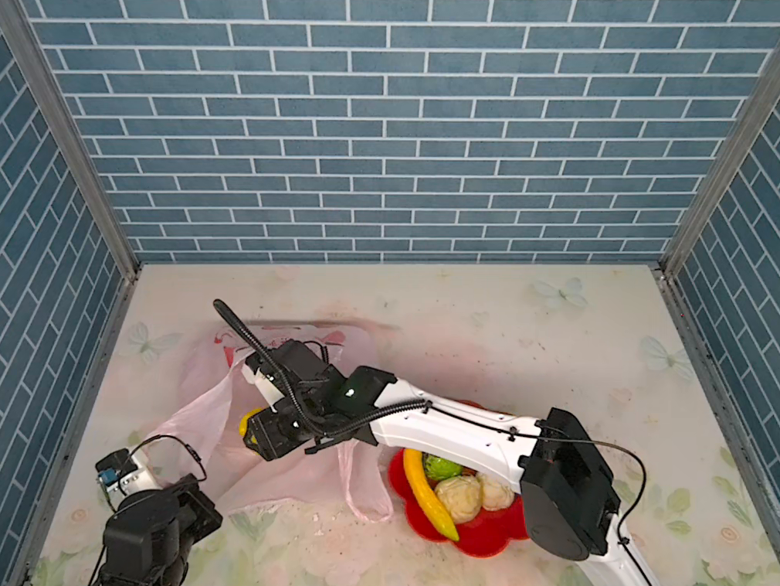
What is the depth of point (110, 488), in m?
0.637
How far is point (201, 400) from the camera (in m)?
0.754
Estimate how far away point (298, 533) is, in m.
0.871
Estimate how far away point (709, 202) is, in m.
1.138
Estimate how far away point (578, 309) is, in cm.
117.0
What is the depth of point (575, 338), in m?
1.127
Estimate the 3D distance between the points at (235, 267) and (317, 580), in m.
0.683
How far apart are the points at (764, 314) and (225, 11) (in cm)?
101.9
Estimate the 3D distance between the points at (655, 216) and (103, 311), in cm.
116.1
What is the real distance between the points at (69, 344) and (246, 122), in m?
0.518
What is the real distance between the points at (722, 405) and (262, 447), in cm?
86.7
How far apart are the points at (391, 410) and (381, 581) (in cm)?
37.4
